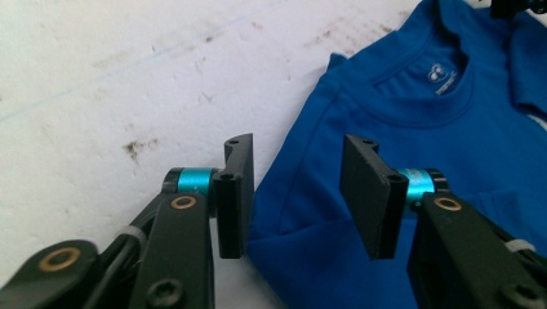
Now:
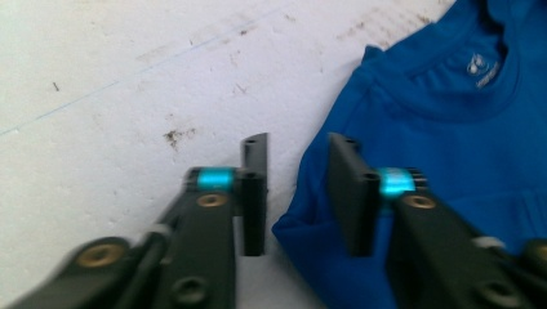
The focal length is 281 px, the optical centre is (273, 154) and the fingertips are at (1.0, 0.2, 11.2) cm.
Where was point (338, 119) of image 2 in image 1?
[305, 126]
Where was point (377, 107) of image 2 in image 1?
[344, 114]
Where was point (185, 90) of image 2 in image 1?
[146, 99]
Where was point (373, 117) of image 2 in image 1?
[340, 125]
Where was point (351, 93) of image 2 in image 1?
[318, 100]
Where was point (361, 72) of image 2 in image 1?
[328, 80]
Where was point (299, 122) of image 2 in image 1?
[267, 131]
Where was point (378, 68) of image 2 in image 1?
[344, 76]
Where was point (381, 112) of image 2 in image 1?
[347, 119]
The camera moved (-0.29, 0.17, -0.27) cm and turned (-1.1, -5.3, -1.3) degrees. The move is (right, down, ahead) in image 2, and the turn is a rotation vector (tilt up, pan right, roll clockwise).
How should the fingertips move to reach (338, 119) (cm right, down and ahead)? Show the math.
In image 1: (305, 126)
Lens distortion: small
With the camera's turn undone = (305, 126) rotated by (1.1, 5.3, 1.3) degrees = (332, 121)
Disparity in x = 332 − 338 = -6 px, too small to triangulate
Depth by eye ≈ 11.7 cm
Right of the camera = (x − centre x) × depth / focal length = (338 − 273) × 11.7 / 281 = 2.7 cm
Down from the camera = (y − centre y) × depth / focal length = (119 − 154) × 11.7 / 281 = -1.5 cm
From the fingertips = (right, down, depth) − fingertips = (2.7, -1.5, 11.7) − (1.0, 0.2, 11.2) = (1.7, -1.7, 0.5) cm
Between the fingers? maybe
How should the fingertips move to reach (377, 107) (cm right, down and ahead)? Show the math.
In image 1: (344, 114)
Lens distortion: small
With the camera's turn undone = (344, 114) rotated by (1.1, 5.3, 1.3) degrees = (374, 109)
Disparity in x = 374 − 377 = -3 px, too small to triangulate
Depth by eye ≈ 13.4 cm
Right of the camera = (x − centre x) × depth / focal length = (377 − 273) × 13.4 / 281 = 5.0 cm
Down from the camera = (y − centre y) × depth / focal length = (107 − 154) × 13.4 / 281 = -2.2 cm
From the fingertips = (right, down, depth) − fingertips = (5.0, -2.2, 13.4) − (1.0, 0.2, 11.2) = (4.0, -2.4, 2.2) cm
Between the fingers? no
